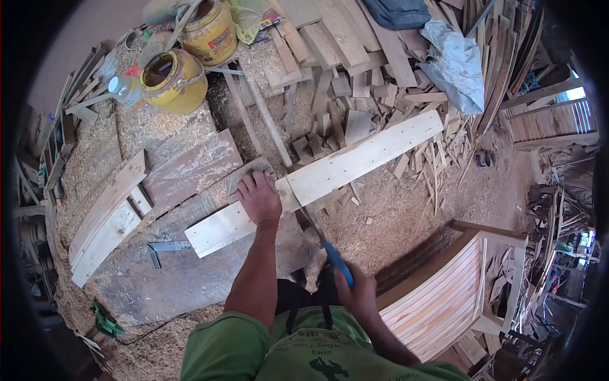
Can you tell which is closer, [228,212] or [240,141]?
[228,212]

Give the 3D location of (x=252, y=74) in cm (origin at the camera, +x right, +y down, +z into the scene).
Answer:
(-18.4, -38.0, 50.9)

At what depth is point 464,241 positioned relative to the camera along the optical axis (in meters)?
1.162

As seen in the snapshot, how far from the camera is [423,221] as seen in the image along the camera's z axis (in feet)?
4.658

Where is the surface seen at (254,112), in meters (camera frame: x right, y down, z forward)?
(-0.237, -0.350, 0.744)

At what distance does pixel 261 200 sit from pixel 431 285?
128.7cm

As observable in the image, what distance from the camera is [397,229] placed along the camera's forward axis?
54.46 inches

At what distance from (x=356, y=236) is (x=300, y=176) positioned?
0.936 metres

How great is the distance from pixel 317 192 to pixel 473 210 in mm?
1857

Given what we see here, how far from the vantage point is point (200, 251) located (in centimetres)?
50.1

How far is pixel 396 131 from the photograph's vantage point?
0.560 metres

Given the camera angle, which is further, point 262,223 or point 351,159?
point 351,159

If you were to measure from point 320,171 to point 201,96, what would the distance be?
419mm

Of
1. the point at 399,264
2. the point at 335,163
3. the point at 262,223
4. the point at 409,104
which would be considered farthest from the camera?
the point at 399,264

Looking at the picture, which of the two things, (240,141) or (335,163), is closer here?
(335,163)

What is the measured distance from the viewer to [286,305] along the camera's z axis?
676mm

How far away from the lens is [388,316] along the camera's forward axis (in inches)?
41.14

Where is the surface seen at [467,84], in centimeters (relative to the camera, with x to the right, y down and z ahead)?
(75.6, -53.0, 58.6)

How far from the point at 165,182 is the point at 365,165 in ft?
2.056

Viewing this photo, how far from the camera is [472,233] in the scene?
3.713 ft

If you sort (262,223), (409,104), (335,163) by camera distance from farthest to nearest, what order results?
(409,104)
(335,163)
(262,223)

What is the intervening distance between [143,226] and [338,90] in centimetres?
101.7

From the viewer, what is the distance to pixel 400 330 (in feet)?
3.586
